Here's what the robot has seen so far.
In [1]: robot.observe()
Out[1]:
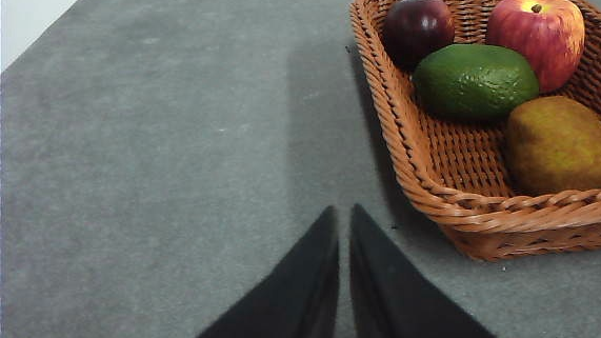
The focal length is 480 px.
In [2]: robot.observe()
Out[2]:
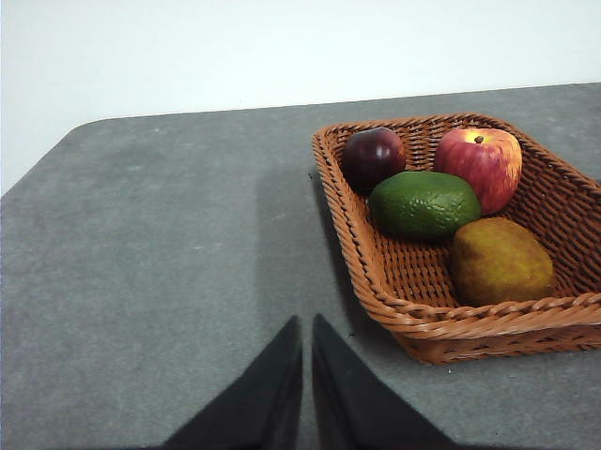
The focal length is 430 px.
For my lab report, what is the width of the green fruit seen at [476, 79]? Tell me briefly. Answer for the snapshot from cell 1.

Around 2.2 in, I'd say.

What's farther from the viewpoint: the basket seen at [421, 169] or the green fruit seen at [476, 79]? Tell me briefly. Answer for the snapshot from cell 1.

The green fruit, I'd say.

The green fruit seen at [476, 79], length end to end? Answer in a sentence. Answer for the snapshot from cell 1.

I make the green fruit seen at [476, 79] about 3.3 in.

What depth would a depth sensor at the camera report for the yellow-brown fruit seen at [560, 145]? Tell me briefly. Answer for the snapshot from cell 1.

10.0 in, roughly.

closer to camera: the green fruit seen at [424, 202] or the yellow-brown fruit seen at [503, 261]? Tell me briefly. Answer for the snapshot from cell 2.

The yellow-brown fruit.

